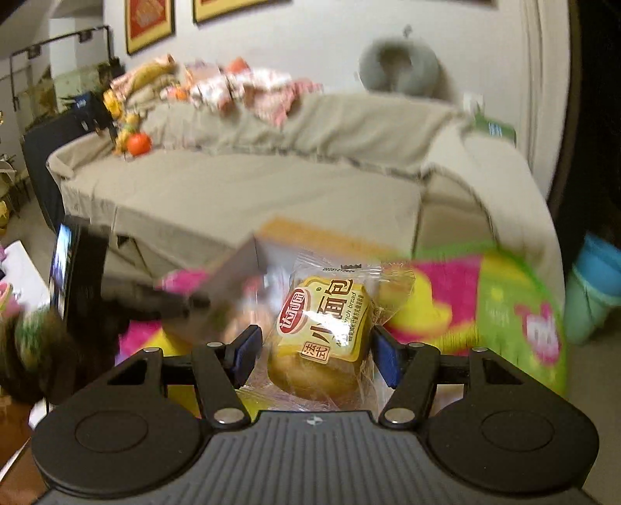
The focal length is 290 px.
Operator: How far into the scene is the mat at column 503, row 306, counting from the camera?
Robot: 379 mm
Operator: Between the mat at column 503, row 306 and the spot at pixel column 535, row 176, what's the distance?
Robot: 490 mm
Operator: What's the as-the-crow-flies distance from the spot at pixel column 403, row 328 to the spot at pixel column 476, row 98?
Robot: 1074 mm
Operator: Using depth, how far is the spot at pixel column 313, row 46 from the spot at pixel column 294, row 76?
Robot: 185 mm
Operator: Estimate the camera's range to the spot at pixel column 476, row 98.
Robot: 902 mm
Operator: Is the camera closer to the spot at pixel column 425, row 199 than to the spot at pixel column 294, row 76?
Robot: yes
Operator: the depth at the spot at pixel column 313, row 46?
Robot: 1081 mm
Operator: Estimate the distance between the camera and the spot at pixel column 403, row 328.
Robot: 363 mm
